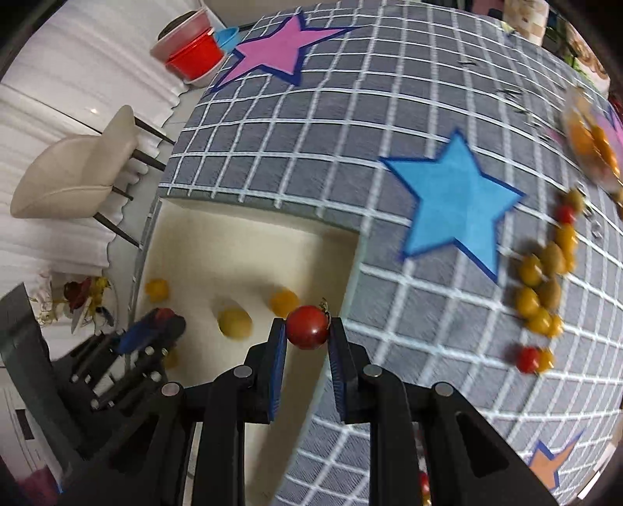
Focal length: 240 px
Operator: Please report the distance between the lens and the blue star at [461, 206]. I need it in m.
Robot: about 0.156 metres
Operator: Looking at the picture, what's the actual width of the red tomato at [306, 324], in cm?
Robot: about 2.0 centimetres
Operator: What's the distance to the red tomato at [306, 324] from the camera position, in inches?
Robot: about 4.4 inches
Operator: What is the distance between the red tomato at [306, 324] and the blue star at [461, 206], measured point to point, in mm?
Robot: about 150 millimetres
